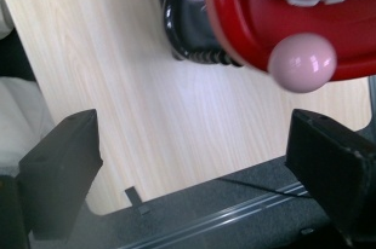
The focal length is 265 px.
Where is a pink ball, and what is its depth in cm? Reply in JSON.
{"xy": [302, 62], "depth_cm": 12.6}
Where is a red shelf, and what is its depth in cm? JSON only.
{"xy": [339, 30], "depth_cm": 14.8}
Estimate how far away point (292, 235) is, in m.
1.365
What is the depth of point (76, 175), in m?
0.080
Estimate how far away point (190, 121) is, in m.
0.491
